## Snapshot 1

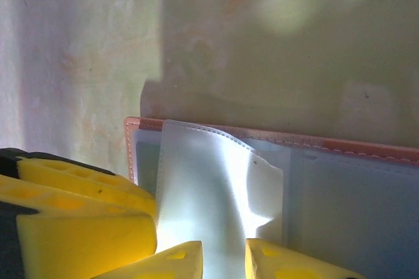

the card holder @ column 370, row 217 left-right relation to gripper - right
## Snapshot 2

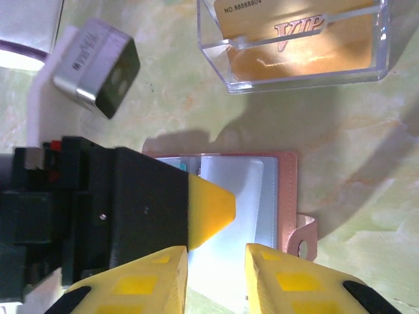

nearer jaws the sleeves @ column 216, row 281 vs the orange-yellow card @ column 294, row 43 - the sleeves
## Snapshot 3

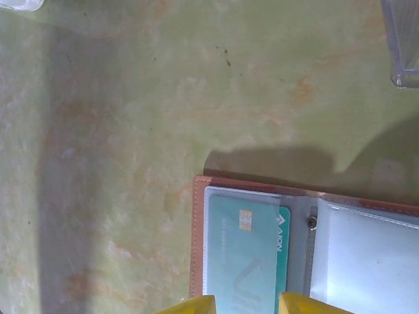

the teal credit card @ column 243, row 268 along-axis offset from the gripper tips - 65 mm
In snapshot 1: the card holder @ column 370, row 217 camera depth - 70 mm
